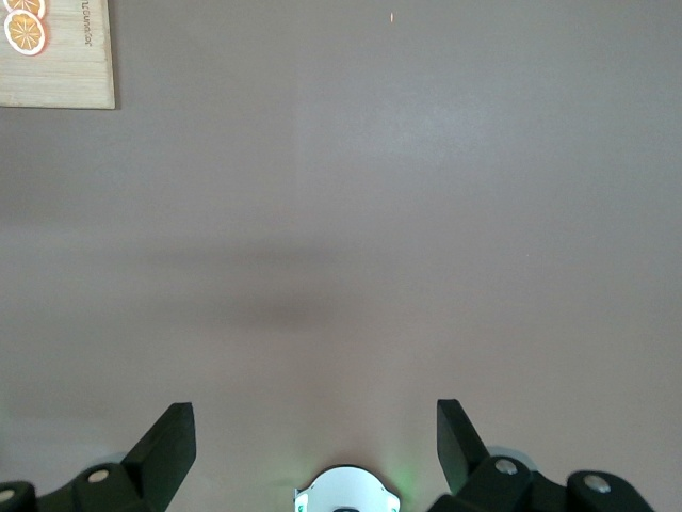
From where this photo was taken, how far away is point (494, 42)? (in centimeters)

59.7

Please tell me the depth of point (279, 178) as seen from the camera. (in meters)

0.642

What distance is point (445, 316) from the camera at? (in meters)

0.678

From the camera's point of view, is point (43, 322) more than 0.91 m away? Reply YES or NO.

NO.

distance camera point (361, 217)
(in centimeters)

65.0

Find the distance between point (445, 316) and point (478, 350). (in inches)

3.3

